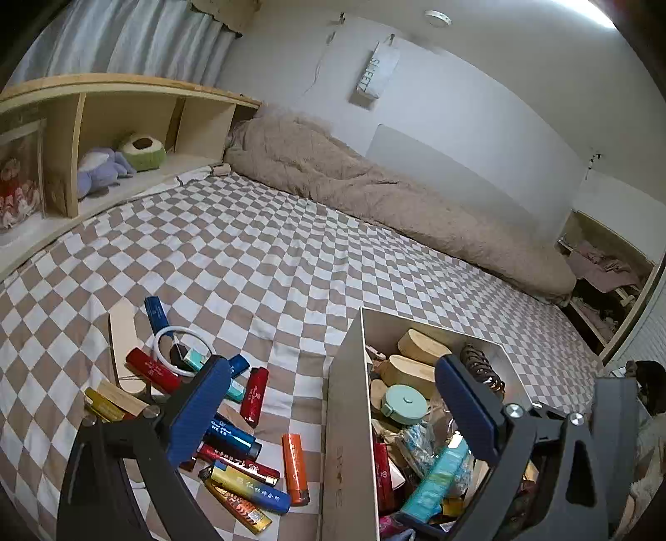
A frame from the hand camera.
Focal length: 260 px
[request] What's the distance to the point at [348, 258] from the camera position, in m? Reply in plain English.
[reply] The point at [348, 258] is at a depth of 0.656 m.
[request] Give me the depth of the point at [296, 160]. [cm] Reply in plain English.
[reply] The point at [296, 160] lies at roughly 87.7 cm from the camera.
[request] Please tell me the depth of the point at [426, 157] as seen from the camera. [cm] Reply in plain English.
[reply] From the viewpoint of this photo, the point at [426, 157] is 110.5 cm away.
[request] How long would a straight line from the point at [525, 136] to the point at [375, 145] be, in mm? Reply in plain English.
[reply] From the point at [525, 136] to the point at [375, 145] it is 903 mm.
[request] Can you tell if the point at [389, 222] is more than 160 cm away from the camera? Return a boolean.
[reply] False
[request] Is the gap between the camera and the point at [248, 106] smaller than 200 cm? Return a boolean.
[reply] True
